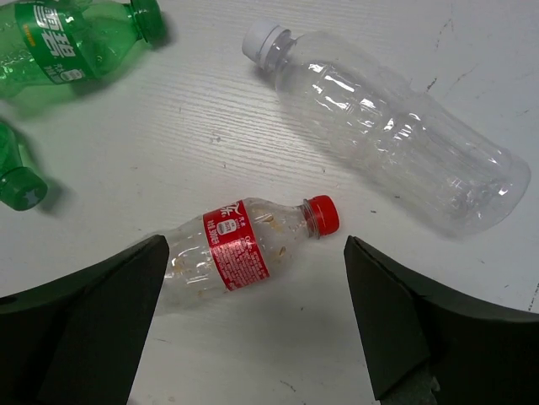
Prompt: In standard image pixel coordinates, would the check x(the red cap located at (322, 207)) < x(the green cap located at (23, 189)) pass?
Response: No.

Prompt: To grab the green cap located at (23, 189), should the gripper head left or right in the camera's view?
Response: Left.

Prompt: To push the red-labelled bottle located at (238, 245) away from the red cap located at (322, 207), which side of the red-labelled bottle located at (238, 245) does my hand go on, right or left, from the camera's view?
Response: Right.

